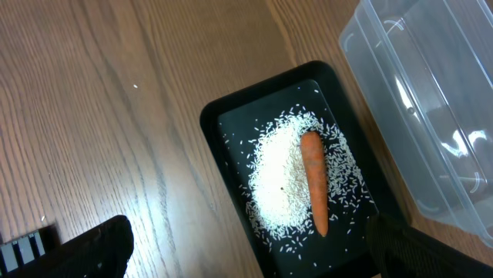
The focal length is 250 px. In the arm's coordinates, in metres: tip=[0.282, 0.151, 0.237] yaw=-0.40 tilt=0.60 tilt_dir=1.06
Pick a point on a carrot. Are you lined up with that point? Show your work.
Carrot: at (312, 147)
Spot straight below the gripper: (233, 190)
Error right in the picture ≈ 0.100 m
Error up in the picture ≈ 0.055 m
Picture right, in the arm's axes = (cos(yaw), sin(yaw)) = (cos(-0.40), sin(-0.40)) = (0.921, -0.389)
Picture up, in the arm's axes = (-sin(yaw), cos(yaw)) = (0.389, 0.921)
Move = error right × picture right + error up × picture up = 0.100 × (0.921, -0.389) + 0.055 × (0.389, 0.921) = (0.113, 0.012) m
New position = tip + move = (0.282, 0.151) + (0.113, 0.012) = (0.395, 0.163) m
Distance to move = √(0.113² + 0.012²) = 0.114 m
Lined up (within 0.02 m)? 0.114 ≥ 0.02, so no
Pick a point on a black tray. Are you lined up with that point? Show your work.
Black tray: at (249, 108)
Spot straight below the gripper: (233, 190)
Error right in the picture ≈ 0.020 m
Error up in the picture ≈ 0.113 m
Picture right, in the arm's axes = (cos(yaw), sin(yaw)) = (cos(-0.40), sin(-0.40)) = (0.921, -0.389)
Picture up, in the arm's axes = (-sin(yaw), cos(yaw)) = (0.389, 0.921)
Move = error right × picture right + error up × picture up = 0.020 × (0.921, -0.389) + 0.113 × (0.389, 0.921) = (0.062, 0.096) m
New position = tip + move = (0.282, 0.151) + (0.062, 0.096) = (0.344, 0.247) m
Distance to move = √(0.062² + 0.096²) = 0.114 m
Lined up (within 0.02 m)? 0.114 ≥ 0.02, so no
